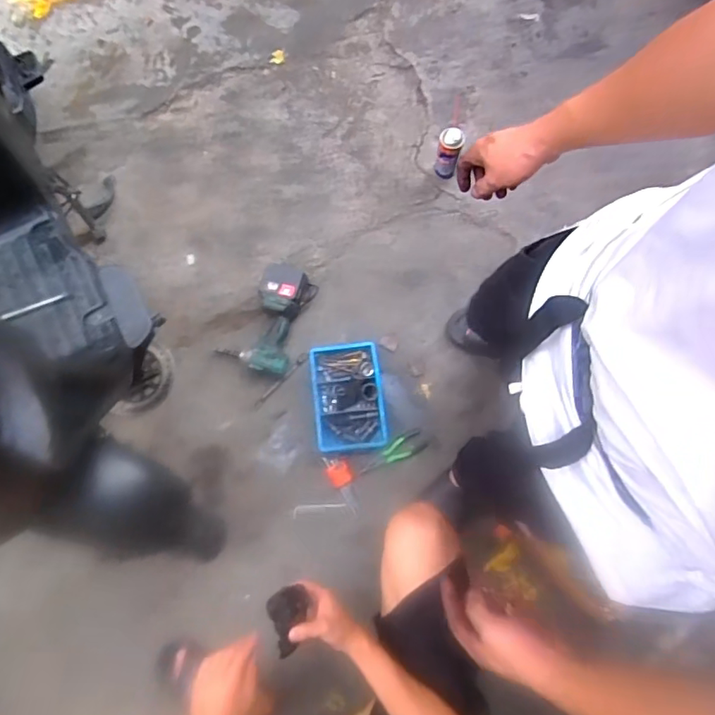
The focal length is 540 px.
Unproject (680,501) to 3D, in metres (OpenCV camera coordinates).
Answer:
(0.195, 0.086, 0.342)

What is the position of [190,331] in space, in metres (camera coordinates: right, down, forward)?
(-0.463, -0.075, 1.483)

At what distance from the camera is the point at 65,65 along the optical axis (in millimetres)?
1578

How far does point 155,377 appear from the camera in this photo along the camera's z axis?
1425 millimetres

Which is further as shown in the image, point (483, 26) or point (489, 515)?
point (483, 26)

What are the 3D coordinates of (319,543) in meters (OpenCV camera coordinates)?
(-0.093, 0.442, 1.338)

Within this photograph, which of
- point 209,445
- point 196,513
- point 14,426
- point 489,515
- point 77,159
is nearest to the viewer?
point 14,426

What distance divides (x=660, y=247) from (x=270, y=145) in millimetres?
1441

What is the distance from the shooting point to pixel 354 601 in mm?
1318

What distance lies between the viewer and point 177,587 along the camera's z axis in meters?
1.328

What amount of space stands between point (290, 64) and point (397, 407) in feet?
3.590

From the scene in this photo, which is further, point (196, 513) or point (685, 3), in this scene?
point (685, 3)

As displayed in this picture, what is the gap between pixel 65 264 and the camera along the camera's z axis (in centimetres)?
112.0

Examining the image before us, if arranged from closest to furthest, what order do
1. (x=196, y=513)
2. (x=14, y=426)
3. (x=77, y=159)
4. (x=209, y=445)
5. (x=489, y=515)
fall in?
(x=14, y=426), (x=196, y=513), (x=489, y=515), (x=209, y=445), (x=77, y=159)

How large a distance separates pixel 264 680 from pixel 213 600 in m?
0.206

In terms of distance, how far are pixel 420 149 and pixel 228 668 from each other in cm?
132.6

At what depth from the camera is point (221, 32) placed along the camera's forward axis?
5.288 ft

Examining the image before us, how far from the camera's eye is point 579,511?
1.692 ft

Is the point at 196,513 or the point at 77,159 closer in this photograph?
the point at 196,513

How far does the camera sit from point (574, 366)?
47.2cm

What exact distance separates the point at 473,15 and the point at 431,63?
203 millimetres

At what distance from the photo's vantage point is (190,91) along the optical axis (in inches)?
62.84

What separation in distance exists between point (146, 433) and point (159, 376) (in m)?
0.152
